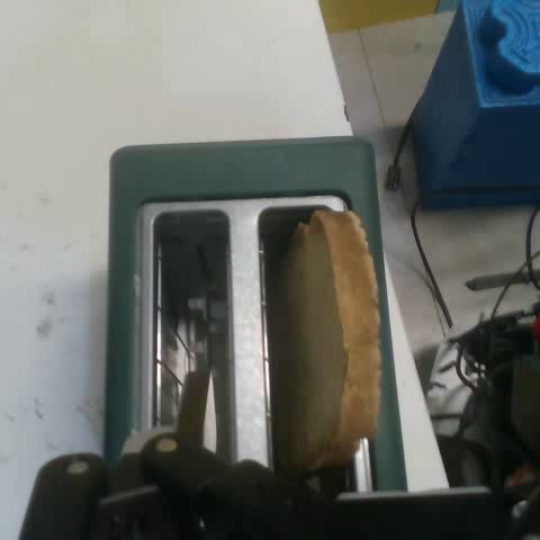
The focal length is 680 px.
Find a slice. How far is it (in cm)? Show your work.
Location: (325, 314)
Edge pixels: (323, 210), (327, 466)
Span in the image = √((327 - 323)² + (466 - 210)²) = 256 px
Real span ≈ 10.0 cm
Depth = focal length × real span / span in the image = 680 × 10.0 / 256 = 26.6 cm
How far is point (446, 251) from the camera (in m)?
1.035
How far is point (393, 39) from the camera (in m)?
1.173
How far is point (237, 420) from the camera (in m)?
0.284
